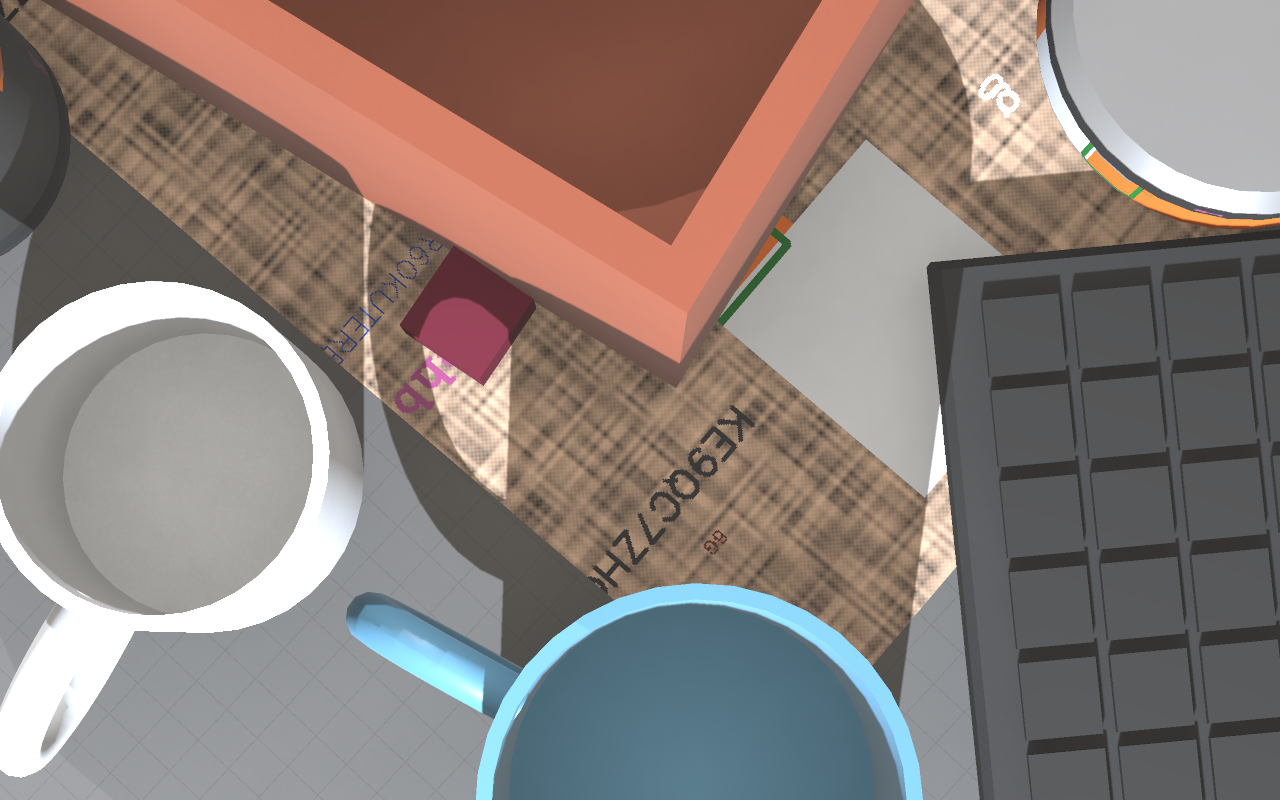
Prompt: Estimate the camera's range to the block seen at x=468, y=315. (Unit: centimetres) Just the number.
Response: 72.2

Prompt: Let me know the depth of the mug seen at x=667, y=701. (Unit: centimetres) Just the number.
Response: 73.2

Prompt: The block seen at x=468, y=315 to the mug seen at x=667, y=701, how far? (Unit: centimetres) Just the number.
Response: 9.2

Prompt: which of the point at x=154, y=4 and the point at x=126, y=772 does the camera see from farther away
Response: point at x=126, y=772

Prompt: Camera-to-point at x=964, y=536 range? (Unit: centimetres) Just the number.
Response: 72.6

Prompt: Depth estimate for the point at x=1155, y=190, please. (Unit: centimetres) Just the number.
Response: 71.7

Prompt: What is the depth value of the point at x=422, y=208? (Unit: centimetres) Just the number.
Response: 68.2

